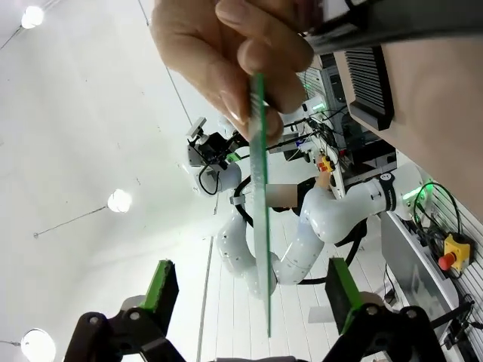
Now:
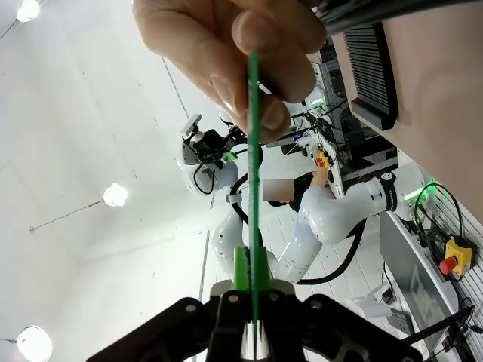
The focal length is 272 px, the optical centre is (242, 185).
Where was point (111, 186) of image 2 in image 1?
[115, 192]
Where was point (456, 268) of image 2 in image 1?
[454, 264]
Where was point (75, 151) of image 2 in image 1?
[78, 158]
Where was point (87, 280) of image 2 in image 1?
[90, 285]
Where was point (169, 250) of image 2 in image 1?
[173, 256]
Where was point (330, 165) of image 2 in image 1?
[332, 169]
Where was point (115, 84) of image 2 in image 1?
[119, 91]
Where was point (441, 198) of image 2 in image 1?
[439, 197]
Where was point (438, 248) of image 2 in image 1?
[438, 246]
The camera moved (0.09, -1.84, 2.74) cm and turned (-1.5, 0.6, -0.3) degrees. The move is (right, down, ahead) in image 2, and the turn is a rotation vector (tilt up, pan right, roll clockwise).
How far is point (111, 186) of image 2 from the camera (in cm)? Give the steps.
In image 1: (115, 192)
Lens distortion: too large to triangulate
Depth by eye ≈ 342.1 cm
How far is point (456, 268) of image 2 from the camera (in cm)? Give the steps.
In image 1: (454, 264)
Lens distortion: too large to triangulate
Depth by eye ≈ 52.7 cm
